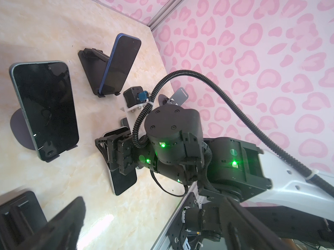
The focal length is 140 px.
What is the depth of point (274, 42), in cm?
50.1
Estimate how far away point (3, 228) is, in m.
0.175
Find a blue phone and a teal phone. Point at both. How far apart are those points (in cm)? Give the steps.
Blue phone: at (120, 65), depth ≈ 32.8 cm
Teal phone: at (43, 108), depth ≈ 20.7 cm
Gap across the image ≈ 13.7 cm
Depth gap = 32.8 - 20.7 = 12.1 cm
Distance = √(gap across the image² + depth gap²) = √(13.7² + 12.1²) = 18.3 cm
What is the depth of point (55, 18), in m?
0.345
